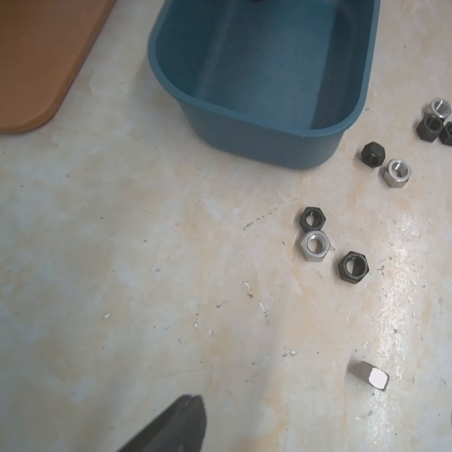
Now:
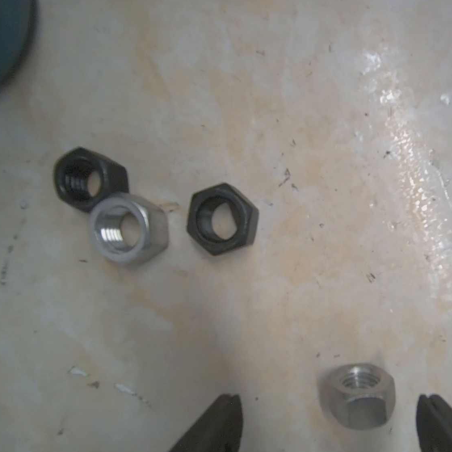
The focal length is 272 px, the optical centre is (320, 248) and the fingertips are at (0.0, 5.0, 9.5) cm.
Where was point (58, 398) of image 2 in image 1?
[229, 290]
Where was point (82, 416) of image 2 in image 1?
[234, 305]
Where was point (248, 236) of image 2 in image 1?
[356, 280]
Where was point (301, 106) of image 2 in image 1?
[400, 249]
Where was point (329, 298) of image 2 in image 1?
[373, 328]
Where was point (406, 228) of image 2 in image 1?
[419, 319]
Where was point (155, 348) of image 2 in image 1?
[288, 298]
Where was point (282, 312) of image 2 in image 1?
[351, 320]
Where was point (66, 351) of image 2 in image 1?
[248, 273]
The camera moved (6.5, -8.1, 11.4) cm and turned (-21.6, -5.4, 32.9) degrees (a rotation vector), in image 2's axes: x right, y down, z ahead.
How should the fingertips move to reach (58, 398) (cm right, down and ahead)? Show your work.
In image 1: (229, 290)
Lens distortion: small
Corrected for the turn = (229, 290) rotated by (21.6, 5.4, -32.9) degrees = (264, 226)
Disparity in x = 264 - 58 = 206 px
Pixels from centre = 264 - 320 = -56 px
Depth = (focal length * move right - pixels from centre * move ahead) / disparity = (272 * 6.5 - (-56) * 11.4) / 206 = (1768 - (-638.4)) / 206 = 2406.4 / 206 = 11.7 cm
Right of the camera: about -11.4 cm
Down from the camera: about 6.0 cm
Offset = (right, down, depth) - fingertips = (-11.4, 6.0, 11.7) - (0.0, 5.0, 9.5) = (-11.4, 1.0, 2.2) cm
Between the fingers? no
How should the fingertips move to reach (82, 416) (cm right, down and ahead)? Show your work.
In image 1: (234, 305)
Lens distortion: small
Corrected for the turn = (234, 305) rotated by (21.6, 5.4, -32.9) degrees = (277, 235)
Disparity in x = 277 - 82 = 195 px
Pixels from centre = 277 - 320 = -43 px
Depth = (focal length * move right - pixels from centre * move ahead) / disparity = (272 * 6.5 - (-43) * 11.4) / 195 = (1768 - (-490.2)) / 195 = 2258.2 / 195 = 11.6 cm
Right of the camera: about -10.2 cm
Down from the camera: about 6.7 cm
Offset = (right, down, depth) - fingertips = (-10.2, 6.7, 11.6) - (0.0, 5.0, 9.5) = (-10.2, 1.7, 2.1) cm
Between the fingers? no
